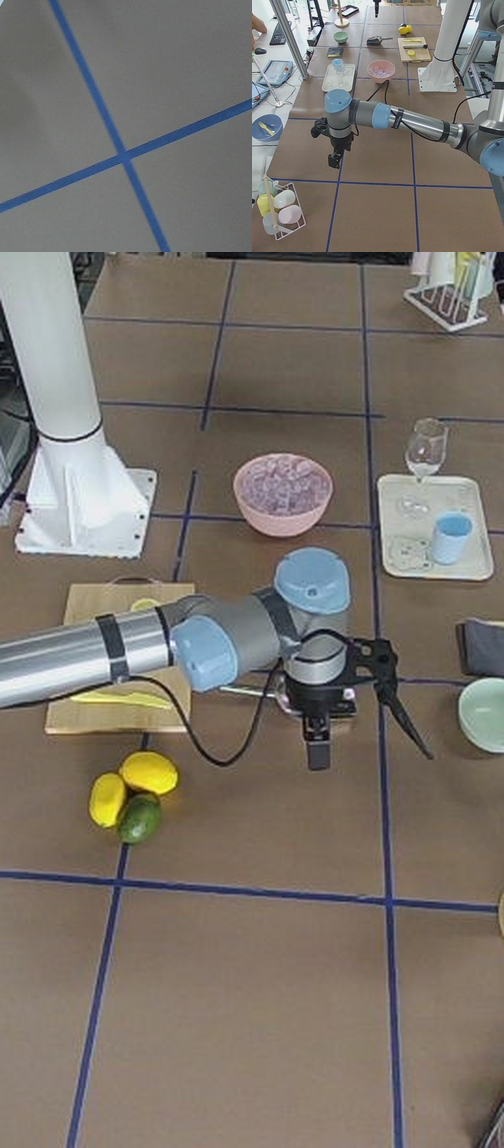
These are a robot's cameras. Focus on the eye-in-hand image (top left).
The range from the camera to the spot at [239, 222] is 41 cm.
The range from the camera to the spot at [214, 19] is 41 cm.
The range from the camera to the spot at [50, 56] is 44 cm.
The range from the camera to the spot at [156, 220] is 42 cm.
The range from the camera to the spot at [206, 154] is 41 cm.
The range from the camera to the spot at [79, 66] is 43 cm.
